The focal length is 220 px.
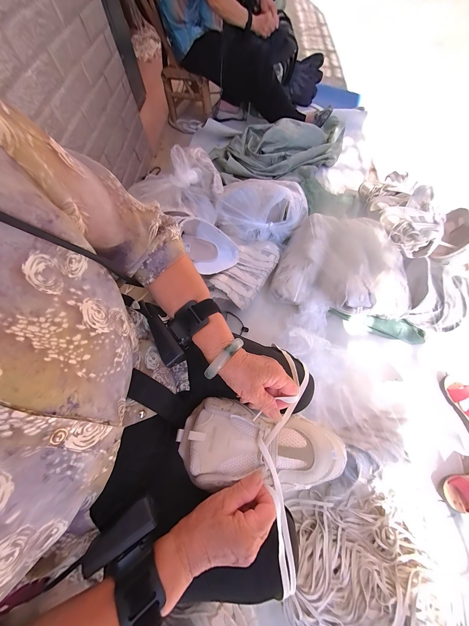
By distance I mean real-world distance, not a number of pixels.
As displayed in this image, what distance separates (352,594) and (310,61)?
98.85 inches

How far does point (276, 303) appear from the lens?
2.795 feet

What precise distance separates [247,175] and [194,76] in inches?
25.20

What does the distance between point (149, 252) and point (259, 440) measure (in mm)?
282

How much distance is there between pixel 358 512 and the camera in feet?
2.058

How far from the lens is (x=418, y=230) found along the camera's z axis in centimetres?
75.5

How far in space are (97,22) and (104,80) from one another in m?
0.162

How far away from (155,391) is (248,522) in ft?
0.581

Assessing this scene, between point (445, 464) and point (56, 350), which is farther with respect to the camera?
point (445, 464)

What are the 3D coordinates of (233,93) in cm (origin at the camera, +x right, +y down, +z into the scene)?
(-0.8, -129.5, 129.7)

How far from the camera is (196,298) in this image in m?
0.277

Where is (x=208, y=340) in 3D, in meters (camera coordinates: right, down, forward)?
(-0.033, 0.034, 0.272)

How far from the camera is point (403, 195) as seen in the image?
90.4 centimetres

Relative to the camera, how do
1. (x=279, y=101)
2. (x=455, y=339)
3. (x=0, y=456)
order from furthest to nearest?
(x=279, y=101)
(x=455, y=339)
(x=0, y=456)

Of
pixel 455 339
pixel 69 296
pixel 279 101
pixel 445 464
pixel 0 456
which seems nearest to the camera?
pixel 0 456

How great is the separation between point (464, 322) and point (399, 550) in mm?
767

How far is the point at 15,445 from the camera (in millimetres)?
137

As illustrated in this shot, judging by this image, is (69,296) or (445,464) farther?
(445,464)

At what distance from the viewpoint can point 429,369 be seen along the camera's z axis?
2.665 feet

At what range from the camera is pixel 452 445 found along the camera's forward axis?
706 millimetres

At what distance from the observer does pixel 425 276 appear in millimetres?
798

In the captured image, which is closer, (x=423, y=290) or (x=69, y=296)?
(x=69, y=296)

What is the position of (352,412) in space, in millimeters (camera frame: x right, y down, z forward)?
(339, 287, 632)
